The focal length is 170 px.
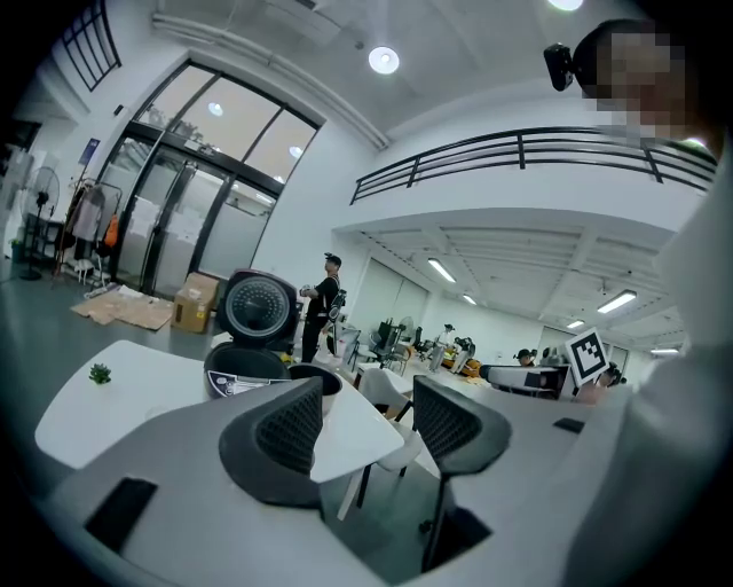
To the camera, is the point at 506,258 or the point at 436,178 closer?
the point at 436,178

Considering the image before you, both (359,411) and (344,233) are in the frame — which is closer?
(359,411)

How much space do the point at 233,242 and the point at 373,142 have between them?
12.197 feet

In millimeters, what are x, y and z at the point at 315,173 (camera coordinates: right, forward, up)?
(-1045, 2956, 2365)

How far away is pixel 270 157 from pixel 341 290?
2.98 metres

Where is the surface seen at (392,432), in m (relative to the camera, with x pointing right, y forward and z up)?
(0.102, 0.618, -0.598)

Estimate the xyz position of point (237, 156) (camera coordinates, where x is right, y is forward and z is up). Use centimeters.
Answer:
(-232.9, 215.8, 243.6)

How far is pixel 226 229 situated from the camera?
2.42m

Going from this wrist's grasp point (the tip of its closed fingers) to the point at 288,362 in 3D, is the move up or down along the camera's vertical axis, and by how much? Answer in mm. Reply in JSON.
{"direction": "down", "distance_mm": 266}

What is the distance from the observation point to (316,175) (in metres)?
2.98

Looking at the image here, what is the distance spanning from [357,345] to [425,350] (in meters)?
2.88

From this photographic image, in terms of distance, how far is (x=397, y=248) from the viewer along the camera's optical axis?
4.00 m

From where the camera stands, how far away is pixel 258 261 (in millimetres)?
2700

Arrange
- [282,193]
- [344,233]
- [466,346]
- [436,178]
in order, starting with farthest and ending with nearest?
[466,346] > [344,233] > [282,193] > [436,178]

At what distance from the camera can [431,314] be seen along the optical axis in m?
5.96

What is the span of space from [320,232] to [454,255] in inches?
101.43

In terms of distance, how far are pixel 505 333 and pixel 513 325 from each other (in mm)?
350

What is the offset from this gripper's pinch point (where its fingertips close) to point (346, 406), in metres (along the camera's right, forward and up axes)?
(-0.109, 0.603, -0.472)

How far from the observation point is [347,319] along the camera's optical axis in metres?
4.10

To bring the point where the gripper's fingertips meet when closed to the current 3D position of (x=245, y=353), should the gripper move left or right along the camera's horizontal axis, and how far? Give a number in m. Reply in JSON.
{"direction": "left", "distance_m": 0.454}

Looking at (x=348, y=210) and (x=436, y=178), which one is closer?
(x=436, y=178)

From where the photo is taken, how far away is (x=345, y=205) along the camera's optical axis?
3.46 metres

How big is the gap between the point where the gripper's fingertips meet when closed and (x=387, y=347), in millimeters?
4382

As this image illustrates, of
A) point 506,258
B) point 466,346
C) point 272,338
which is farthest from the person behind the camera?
point 466,346

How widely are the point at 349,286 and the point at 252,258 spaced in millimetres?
2099

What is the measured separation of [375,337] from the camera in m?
4.09

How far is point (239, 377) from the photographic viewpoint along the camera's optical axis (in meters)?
0.34
